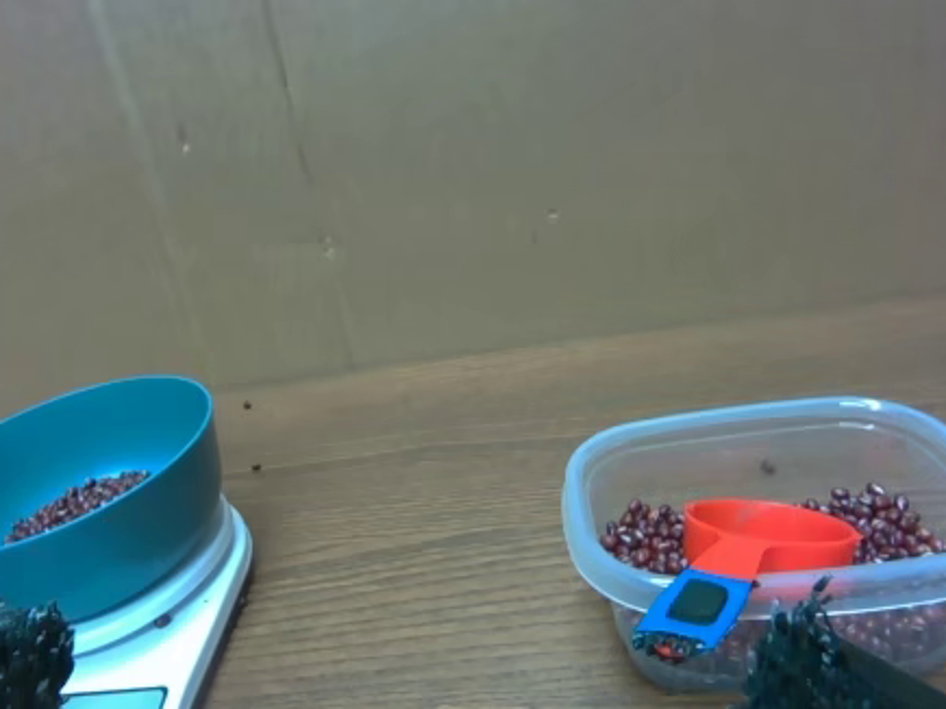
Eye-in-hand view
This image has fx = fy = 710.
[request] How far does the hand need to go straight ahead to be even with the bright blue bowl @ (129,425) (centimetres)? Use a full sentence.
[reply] The axial distance from the jaws to the bright blue bowl @ (129,425) is 32.4cm.
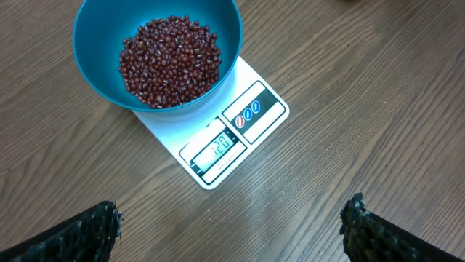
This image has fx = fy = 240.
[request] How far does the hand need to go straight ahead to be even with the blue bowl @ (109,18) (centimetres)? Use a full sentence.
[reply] The axial distance from the jaws to the blue bowl @ (109,18) is 22.5cm.
